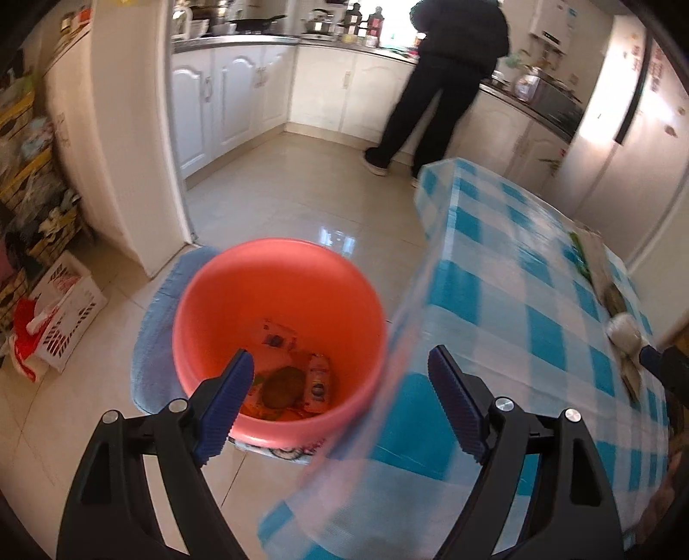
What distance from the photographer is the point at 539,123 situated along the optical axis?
1.12m

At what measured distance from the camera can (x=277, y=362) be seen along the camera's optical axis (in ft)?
1.29

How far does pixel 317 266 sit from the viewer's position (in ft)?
1.04

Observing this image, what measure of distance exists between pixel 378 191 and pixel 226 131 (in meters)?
0.94

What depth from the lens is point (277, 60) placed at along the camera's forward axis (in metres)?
1.21

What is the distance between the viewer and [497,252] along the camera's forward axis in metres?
0.25

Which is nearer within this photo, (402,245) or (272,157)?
(402,245)

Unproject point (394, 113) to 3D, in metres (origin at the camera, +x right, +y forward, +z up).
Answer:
(0.318, 1.321, 0.993)

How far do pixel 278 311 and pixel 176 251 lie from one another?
2.567ft

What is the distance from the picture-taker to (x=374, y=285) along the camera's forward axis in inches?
39.76

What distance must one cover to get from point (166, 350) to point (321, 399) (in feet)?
0.75

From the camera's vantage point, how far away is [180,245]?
912 mm

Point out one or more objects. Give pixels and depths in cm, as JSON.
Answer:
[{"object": "wrapper", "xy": [277, 336], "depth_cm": 39.7}, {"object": "checked tablecloth", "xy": [516, 301], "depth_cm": 20.7}, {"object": "small bottle", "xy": [319, 382], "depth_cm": 38.1}, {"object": "brown round scrap", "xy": [278, 387], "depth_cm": 37.5}, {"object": "orange bucket", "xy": [275, 267], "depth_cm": 31.8}]

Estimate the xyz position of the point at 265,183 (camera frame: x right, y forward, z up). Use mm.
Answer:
(-404, 1305, 521)

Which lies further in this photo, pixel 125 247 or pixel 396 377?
pixel 125 247

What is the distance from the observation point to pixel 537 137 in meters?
1.19

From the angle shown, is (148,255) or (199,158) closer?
(148,255)

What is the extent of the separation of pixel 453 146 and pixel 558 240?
58.75 inches
